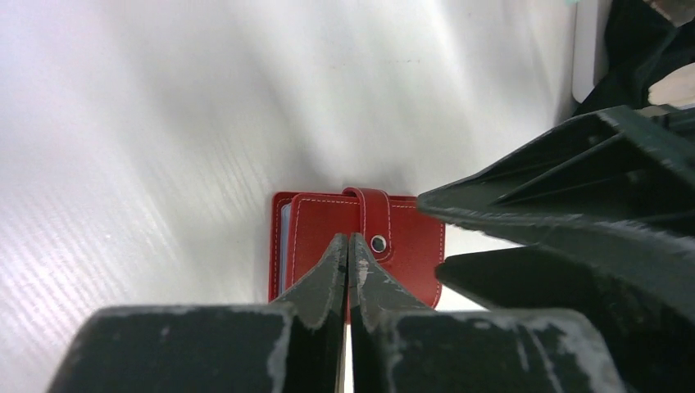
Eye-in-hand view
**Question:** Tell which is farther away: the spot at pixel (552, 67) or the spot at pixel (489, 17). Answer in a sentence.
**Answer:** I think the spot at pixel (552, 67).

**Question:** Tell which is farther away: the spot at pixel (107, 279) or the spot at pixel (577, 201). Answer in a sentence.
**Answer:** I think the spot at pixel (107, 279).

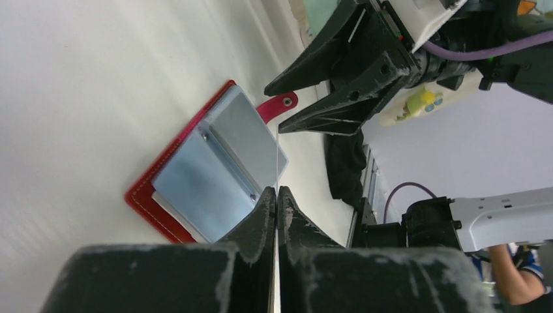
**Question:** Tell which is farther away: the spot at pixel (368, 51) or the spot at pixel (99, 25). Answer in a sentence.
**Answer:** I think the spot at pixel (368, 51).

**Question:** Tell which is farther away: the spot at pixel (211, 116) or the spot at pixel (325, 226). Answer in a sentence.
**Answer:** I think the spot at pixel (325, 226).

